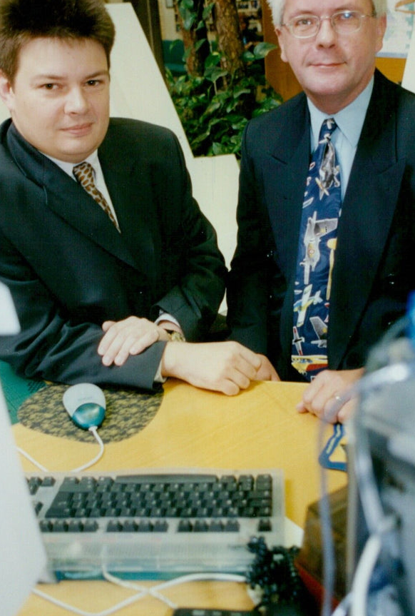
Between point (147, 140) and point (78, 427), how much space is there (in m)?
0.50

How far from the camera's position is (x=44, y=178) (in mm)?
818

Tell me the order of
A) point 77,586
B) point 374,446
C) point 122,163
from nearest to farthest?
point 374,446, point 77,586, point 122,163

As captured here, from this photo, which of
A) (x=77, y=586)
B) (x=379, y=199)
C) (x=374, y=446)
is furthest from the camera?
(x=379, y=199)

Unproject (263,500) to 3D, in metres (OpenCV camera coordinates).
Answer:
(0.06, 0.21, 0.63)

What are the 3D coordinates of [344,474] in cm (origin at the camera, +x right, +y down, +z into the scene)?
(11, 13, 47)

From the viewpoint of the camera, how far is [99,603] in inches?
22.3

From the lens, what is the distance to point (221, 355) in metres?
0.91

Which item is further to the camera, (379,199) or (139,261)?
(139,261)

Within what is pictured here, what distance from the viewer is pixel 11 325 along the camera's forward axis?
2.94 ft

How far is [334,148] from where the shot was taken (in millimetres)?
863

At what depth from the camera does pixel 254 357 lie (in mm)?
937

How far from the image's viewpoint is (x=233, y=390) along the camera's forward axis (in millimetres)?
897

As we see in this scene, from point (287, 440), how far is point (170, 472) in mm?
173

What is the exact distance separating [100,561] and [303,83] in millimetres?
771

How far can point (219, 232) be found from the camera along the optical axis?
1219mm

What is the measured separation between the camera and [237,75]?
1.04 meters

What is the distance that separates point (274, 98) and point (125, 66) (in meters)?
0.33

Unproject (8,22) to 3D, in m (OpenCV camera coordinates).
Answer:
(-0.26, -0.37, 0.79)

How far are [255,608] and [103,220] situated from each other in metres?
0.56

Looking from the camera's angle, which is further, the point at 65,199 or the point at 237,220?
the point at 237,220

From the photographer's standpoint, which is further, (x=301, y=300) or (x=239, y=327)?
(x=239, y=327)

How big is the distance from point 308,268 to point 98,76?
0.40 metres
